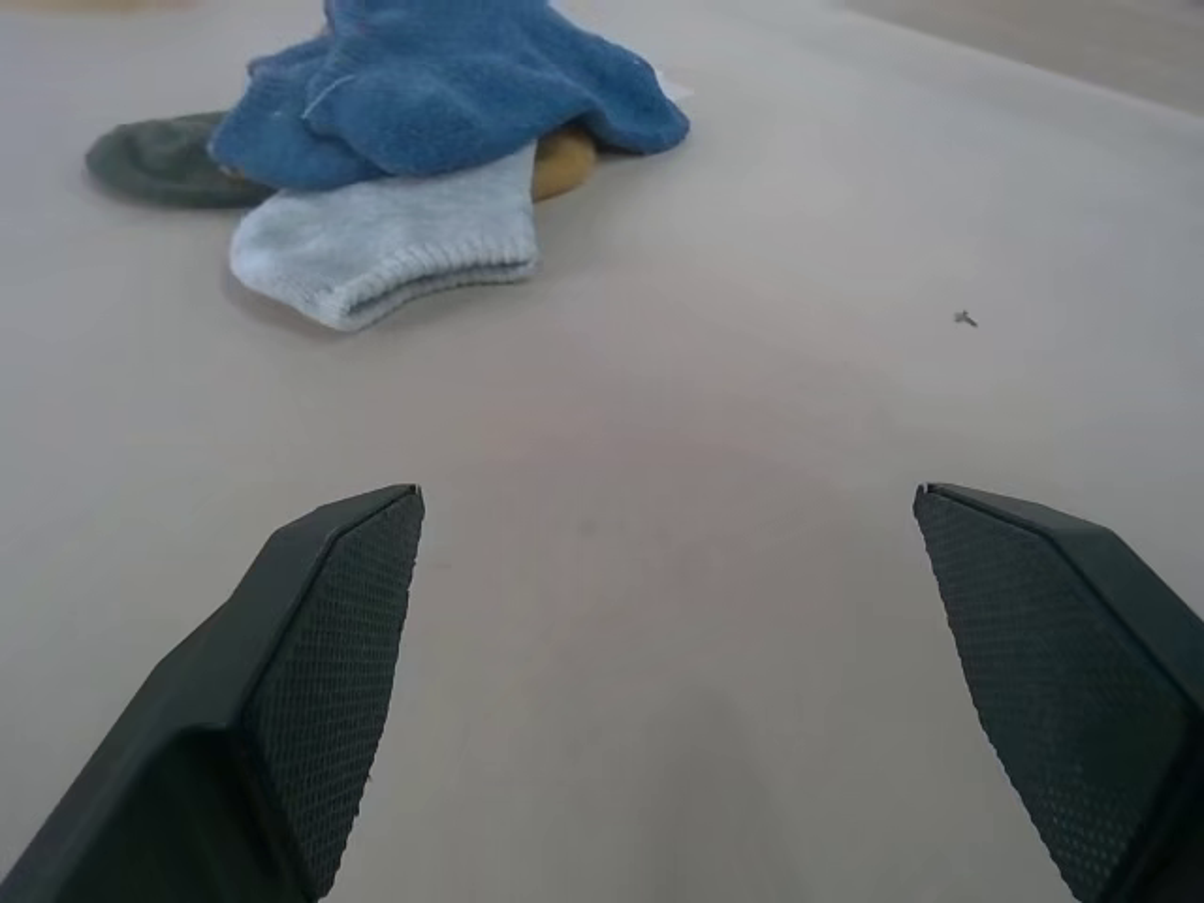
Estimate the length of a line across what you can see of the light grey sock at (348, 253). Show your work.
True size ~ 9.4 cm
Edge pixels: (236, 276), (533, 218)
Apparent size = sqrt((533 - 236)**2 + (276 - 218)**2) = 303 px
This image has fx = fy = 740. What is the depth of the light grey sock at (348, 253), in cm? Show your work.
Distance from the camera = focal length * true size / apparent size = 740 * 9.4 / 303 = 23.0 cm
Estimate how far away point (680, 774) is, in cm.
12.7
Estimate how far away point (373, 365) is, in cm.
20.5
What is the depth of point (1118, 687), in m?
0.063
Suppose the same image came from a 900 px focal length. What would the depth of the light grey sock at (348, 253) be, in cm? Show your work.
Distance from the camera = focal length * true size / apparent size = 900 * 9.4 / 303 = 27.9 cm
